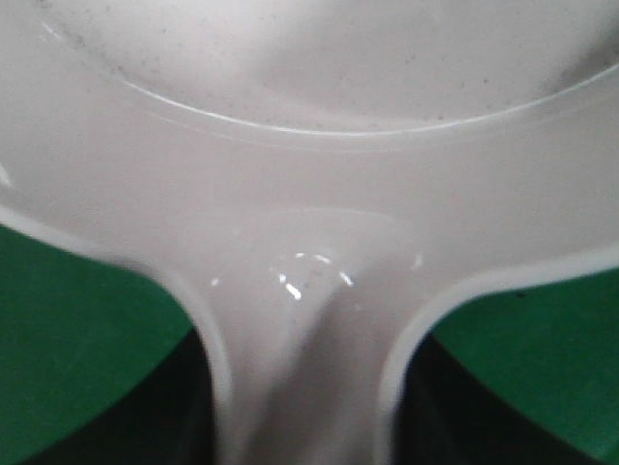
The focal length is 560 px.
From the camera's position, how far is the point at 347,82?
136mm

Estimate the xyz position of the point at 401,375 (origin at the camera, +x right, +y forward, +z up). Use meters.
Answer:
(0.014, 0.088, -0.022)

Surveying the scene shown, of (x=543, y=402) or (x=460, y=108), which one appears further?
(x=543, y=402)

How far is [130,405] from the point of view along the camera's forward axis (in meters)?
0.08

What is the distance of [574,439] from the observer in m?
0.20

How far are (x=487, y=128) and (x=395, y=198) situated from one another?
0.03 metres

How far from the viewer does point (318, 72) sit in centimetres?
13.6

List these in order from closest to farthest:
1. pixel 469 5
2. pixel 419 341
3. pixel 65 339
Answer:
pixel 419 341 < pixel 469 5 < pixel 65 339

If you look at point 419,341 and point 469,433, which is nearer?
point 469,433

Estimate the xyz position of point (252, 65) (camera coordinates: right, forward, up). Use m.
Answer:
(-0.014, 0.137, 0.041)

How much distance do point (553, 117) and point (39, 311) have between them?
19.3cm

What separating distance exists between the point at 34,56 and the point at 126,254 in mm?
60

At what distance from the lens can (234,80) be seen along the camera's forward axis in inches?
5.45

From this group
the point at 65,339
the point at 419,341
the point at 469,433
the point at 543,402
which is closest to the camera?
the point at 469,433

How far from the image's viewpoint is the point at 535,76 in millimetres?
132

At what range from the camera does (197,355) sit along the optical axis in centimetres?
9.0

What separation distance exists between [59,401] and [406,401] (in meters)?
0.20

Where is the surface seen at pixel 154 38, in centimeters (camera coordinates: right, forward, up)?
(-3.8, 13.6, 4.8)

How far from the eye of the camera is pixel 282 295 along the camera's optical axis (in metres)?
0.10

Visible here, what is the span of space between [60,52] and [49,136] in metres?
0.04

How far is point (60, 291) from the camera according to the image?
215 mm

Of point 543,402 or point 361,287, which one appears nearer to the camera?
point 361,287
